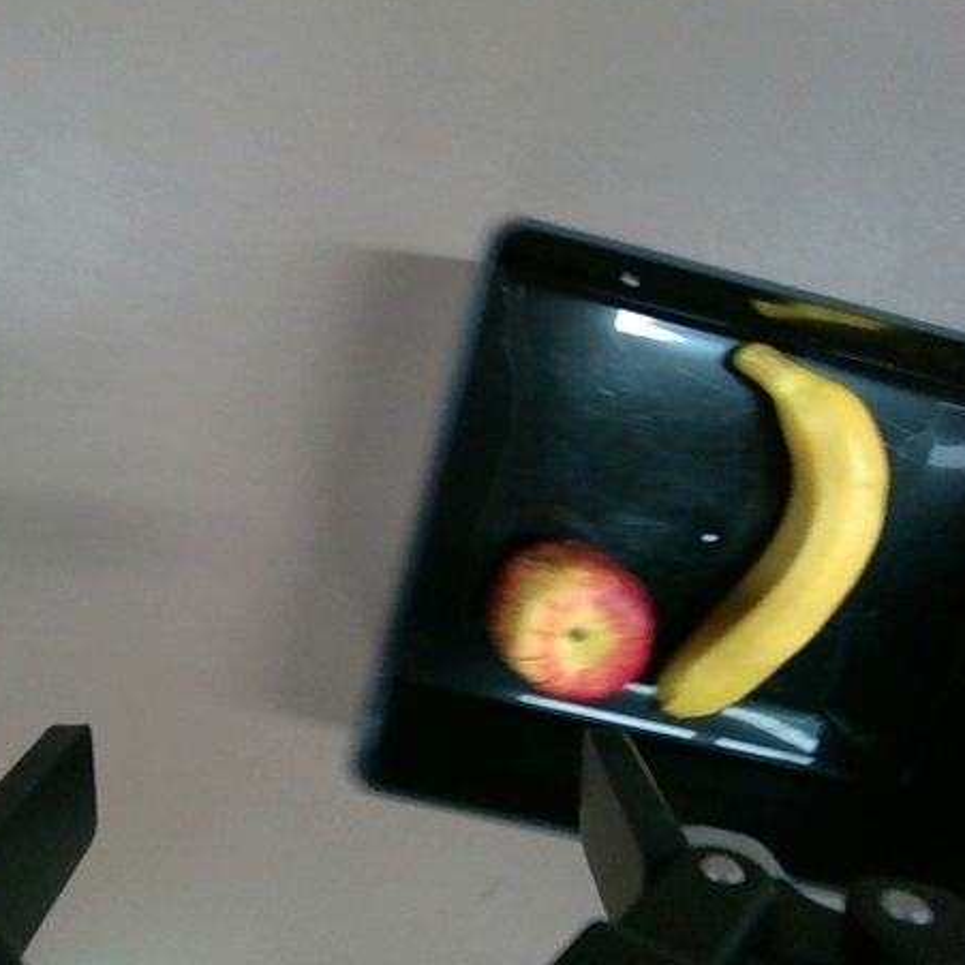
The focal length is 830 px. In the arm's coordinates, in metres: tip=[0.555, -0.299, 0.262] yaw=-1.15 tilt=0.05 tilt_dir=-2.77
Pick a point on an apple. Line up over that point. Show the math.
Apple: at (570, 613)
Where the gripper would land: (371, 507)
Gap right in the image ≈ 0.089 m
Gap up in the image ≈ -0.036 m
Image right, in the arm's axes = (cos(yaw), sin(yaw)) = (cos(-1.15), sin(-1.15)) = (0.408, -0.913)
Image up, in the arm's axes = (-sin(yaw), cos(yaw)) = (0.913, 0.408)
Move = gap right · image right + gap up · image up = 0.089 · (0.408, -0.913) + (-0.036) · (0.913, 0.408) = (0.003, -0.096) m
Target = tip + move = (0.555, -0.299) + (0.003, -0.096) = (0.558, -0.395) m
Length of the move = √(0.003² + (-0.096)²) = 0.096 m
Lined up already (within 0.02 m)? 0.096 ≥ 0.02, so no
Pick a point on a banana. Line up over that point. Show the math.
Banana: at (818, 553)
Where the gripper would land: (371, 507)
Gap right in the image ≈ 0.213 m
Gap up in the image ≈ -0.019 m
Image right, in the arm's axes = (cos(yaw), sin(yaw)) = (cos(-1.15), sin(-1.15)) = (0.408, -0.913)
Image up, in the arm's axes = (-sin(yaw), cos(yaw)) = (0.913, 0.408)
Move = gap right · image right + gap up · image up = 0.213 · (0.408, -0.913) + (-0.019) · (0.913, 0.408) = (0.070, -0.202) m
Target = tip + move = (0.555, -0.299) + (0.070, -0.202) = (0.625, -0.501) m
Length of the move = √(0.070² + (-0.202)²) = 0.214 m
Lined up already (within 0.02 m)? 0.214 ≥ 0.02, so no
